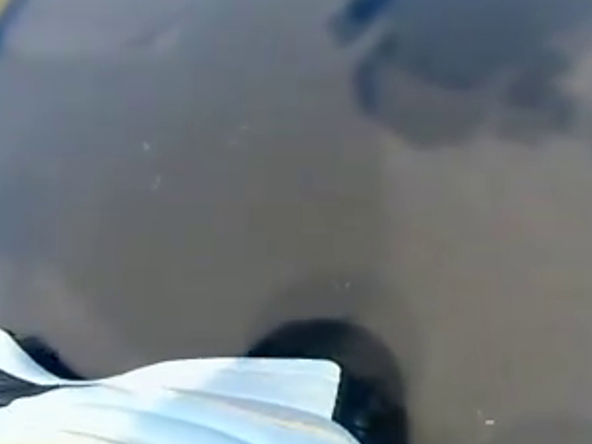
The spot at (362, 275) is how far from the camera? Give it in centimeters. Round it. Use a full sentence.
The range from the camera to the spot at (362, 275) is 17 centimeters.
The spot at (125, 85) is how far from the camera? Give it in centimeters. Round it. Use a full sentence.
The range from the camera to the spot at (125, 85) is 22 centimeters.
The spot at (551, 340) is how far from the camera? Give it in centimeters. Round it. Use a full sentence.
The range from the camera to the spot at (551, 340) is 15 centimeters.
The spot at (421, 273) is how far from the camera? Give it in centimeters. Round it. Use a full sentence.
The range from the camera to the spot at (421, 273) is 16 centimeters.
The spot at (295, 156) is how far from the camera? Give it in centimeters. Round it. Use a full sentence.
The range from the camera to the spot at (295, 156) is 19 centimeters.
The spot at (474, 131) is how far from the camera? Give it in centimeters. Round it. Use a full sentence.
The range from the camera to the spot at (474, 131) is 18 centimeters.
